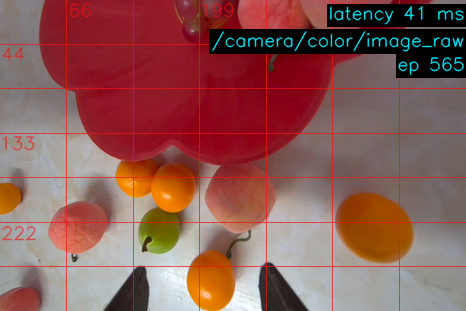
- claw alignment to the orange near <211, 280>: 1 cm right, 5 cm down
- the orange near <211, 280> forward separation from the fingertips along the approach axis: 3 cm
